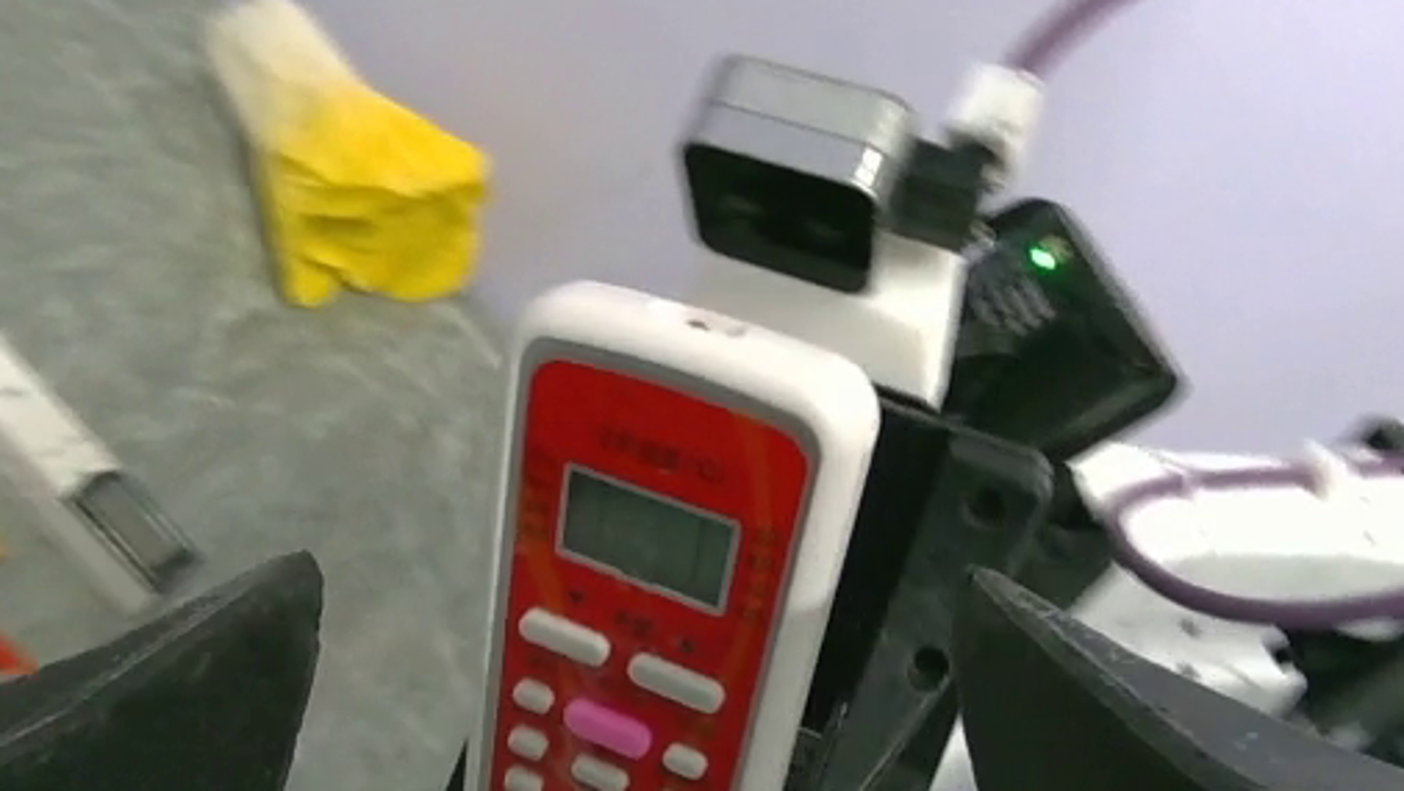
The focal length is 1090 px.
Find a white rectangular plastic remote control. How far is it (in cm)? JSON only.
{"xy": [686, 451], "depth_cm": 14.7}
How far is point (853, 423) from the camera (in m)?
0.14
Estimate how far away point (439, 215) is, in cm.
68.2
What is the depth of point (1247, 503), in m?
0.40
